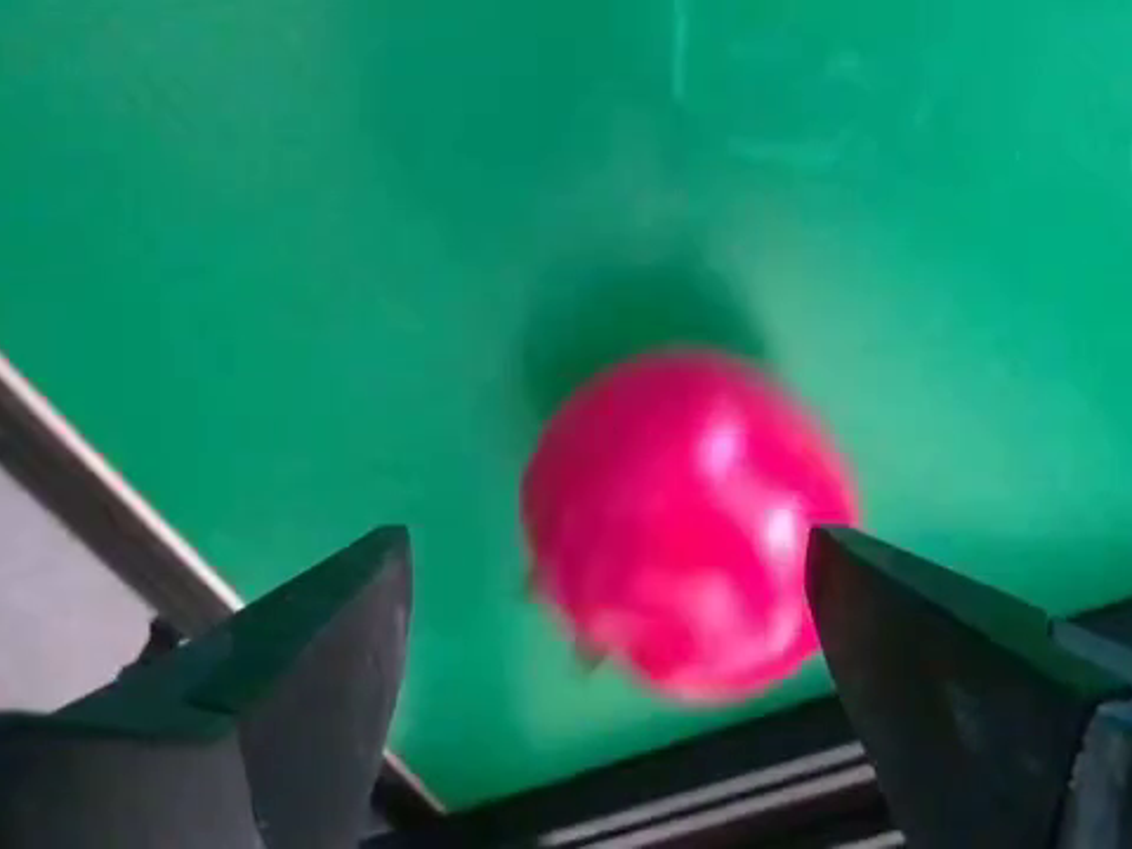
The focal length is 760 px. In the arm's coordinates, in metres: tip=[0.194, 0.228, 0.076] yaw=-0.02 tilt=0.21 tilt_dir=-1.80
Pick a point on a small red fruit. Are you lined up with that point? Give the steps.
Small red fruit: at (680, 555)
Going straight down, the gripper lands at: (620, 372)
Gap right in the image ≈ 0.012 m
Gap up in the image ≈ -0.024 m
Image right, in the arm's axes = (cos(yaw), sin(yaw)) = (cos(-0.02), sin(-0.02)) = (1.000, -0.020)
Image up, in the arm's axes = (-sin(yaw), cos(yaw)) = (0.020, 1.000)
Move = gap right × image right + gap up × image up = 0.012 × (1.000, -0.020) + (-0.024) × (0.020, 1.000) = (0.012, -0.024) m
Target = tip + move = (0.194, 0.228) + (0.012, -0.024) = (0.206, 0.204) m
Length of the move = √(0.012² + (-0.024)²) = 0.027 m
Lined up (within 0.02 m)? 0.027 ≥ 0.02, so no
